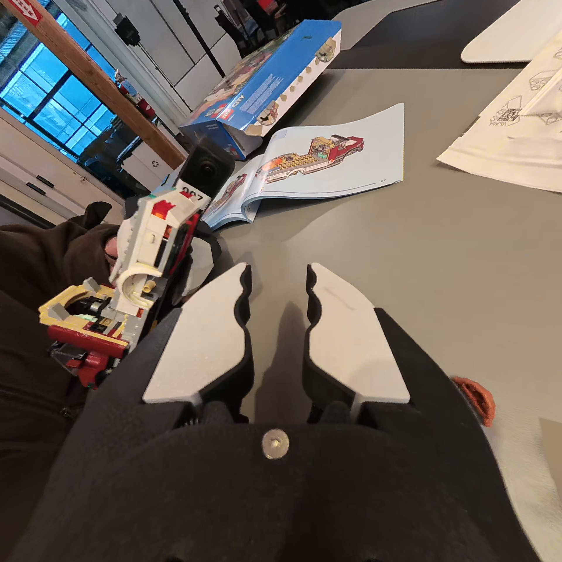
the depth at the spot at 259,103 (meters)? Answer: 0.344 meters
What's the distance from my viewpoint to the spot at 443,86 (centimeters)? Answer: 23.7 centimeters
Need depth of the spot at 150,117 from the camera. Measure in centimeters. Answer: 245.2 centimeters
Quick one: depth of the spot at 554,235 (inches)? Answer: 5.0 inches
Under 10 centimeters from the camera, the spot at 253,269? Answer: No
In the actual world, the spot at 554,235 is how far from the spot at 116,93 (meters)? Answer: 3.170 meters
